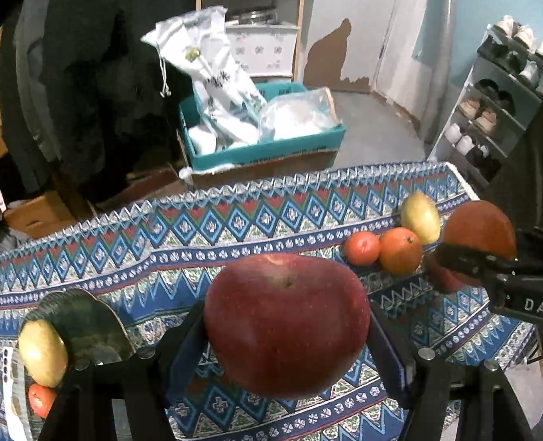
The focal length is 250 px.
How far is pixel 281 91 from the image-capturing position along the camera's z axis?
65.0cm

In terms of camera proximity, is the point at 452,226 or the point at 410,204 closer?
the point at 452,226

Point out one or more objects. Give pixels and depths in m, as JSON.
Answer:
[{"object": "small tangerine", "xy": [361, 248], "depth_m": 0.276}, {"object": "big red apple", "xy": [287, 325], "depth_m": 0.076}, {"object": "tabletop", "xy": [87, 249], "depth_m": 0.274}]

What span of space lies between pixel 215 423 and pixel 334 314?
0.184 meters

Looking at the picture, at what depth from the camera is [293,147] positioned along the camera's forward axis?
497mm

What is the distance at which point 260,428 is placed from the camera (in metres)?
0.164

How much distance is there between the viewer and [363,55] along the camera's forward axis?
1.373m

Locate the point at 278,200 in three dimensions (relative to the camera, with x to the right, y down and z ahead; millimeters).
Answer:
(10, -27, 337)

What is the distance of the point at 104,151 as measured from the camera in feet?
1.463

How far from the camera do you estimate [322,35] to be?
121.6 centimetres

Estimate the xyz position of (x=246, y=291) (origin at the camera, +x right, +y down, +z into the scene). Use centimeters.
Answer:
(-0.9, 2.6, 8.7)

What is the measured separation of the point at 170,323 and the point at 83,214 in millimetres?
748

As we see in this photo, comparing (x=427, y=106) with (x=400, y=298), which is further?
(x=427, y=106)

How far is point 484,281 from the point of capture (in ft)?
0.316

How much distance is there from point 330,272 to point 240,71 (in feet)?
1.982

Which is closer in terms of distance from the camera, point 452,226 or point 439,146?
point 452,226

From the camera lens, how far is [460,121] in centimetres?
84.4

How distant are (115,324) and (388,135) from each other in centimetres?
147.4
